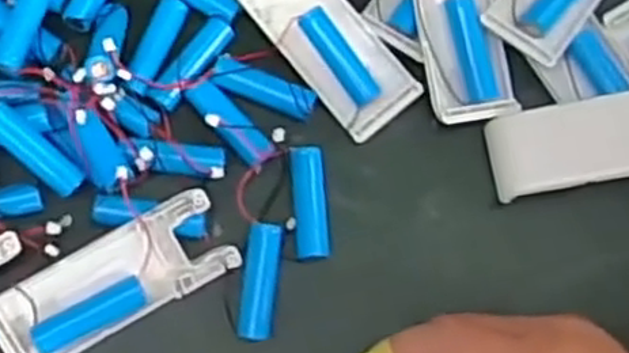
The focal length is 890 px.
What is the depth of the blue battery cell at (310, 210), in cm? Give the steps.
Edges: (304, 145), (314, 260)
Physical span ~ 5.3 cm
Span in the image = sqrt((314 - 304)**2 + (260 - 145)**2) = 115 px
Depth = focal length * physical span / span in the image = 890 * 5.3 / 115 = 41.0 cm
